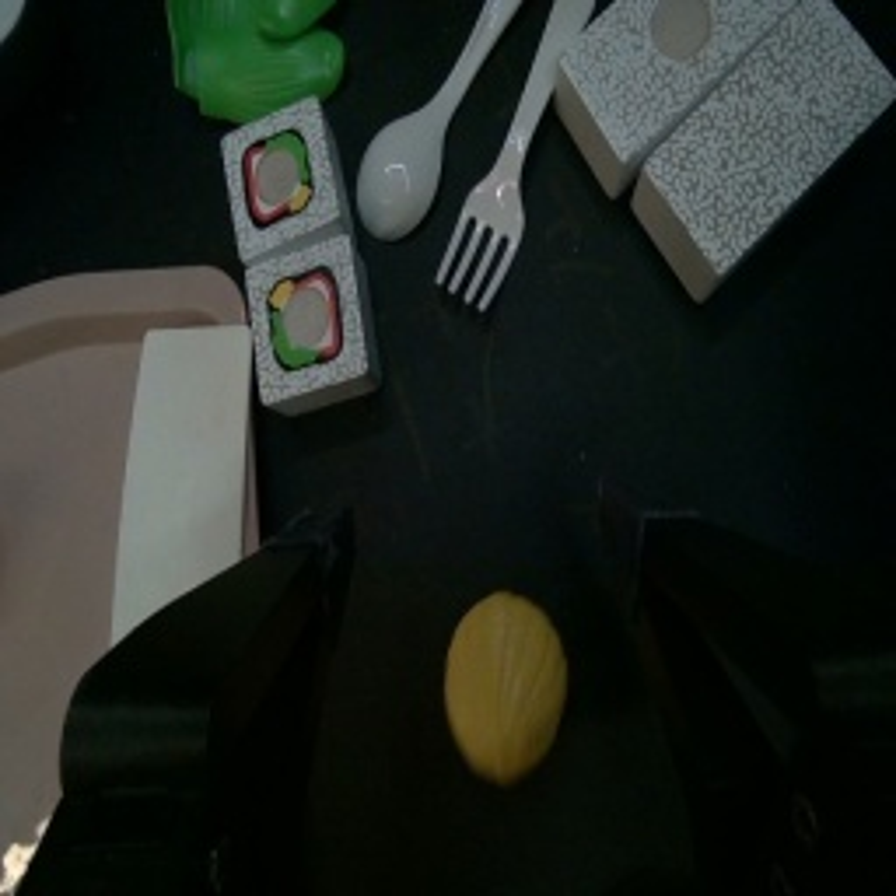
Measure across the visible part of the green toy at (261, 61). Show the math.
Actual span: about 6.1 cm
Edge pixels: (173, 61), (344, 61)
Apparent span = 344 - 173 = 171 px
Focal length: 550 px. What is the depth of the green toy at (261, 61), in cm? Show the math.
Distance = focal length * actual span / apparent span = 550 * 6.1 / 171 = 19.6 cm
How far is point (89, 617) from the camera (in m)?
0.20
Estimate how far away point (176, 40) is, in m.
0.19
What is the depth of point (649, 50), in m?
0.17
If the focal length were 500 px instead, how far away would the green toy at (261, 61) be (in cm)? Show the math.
Distance = focal length * actual span / apparent span = 500 * 6.1 / 171 = 17.8 cm
